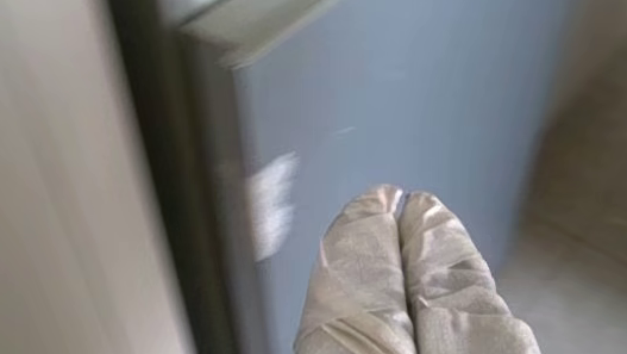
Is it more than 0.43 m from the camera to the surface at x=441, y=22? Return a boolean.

true

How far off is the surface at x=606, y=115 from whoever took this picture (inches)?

It's 63.8 in away.

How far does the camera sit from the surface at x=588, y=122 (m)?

That's 1.608 m.

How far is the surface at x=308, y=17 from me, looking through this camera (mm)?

531 mm, roughly.

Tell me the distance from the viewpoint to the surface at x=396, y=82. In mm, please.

Somewhere near 674 mm.

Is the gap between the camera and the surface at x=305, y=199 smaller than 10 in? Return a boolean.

false

